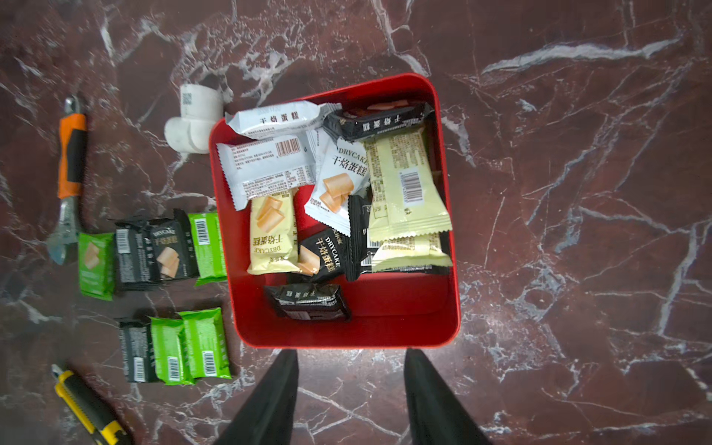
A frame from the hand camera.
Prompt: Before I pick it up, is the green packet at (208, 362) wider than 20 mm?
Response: yes

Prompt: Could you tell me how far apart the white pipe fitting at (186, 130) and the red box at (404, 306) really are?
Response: 263 mm

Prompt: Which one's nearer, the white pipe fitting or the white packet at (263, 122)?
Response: the white packet

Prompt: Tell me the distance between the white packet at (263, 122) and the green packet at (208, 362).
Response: 256 mm

